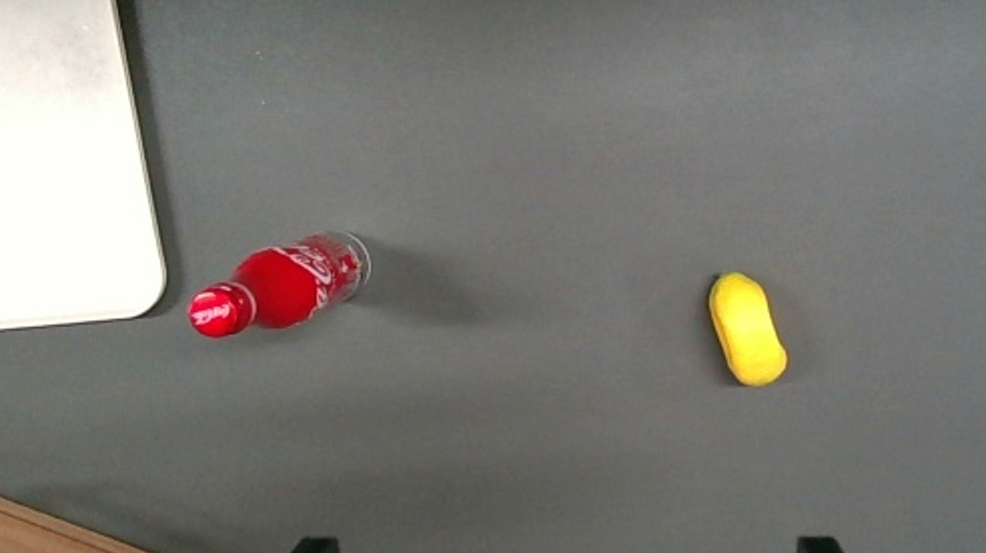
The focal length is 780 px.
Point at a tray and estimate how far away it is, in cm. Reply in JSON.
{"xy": [49, 147], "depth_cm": 57.4}
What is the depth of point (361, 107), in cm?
57.0
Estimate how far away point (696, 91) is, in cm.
57.0
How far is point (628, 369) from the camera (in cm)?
60.3
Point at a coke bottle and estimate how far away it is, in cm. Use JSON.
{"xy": [275, 289], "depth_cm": 45.6}
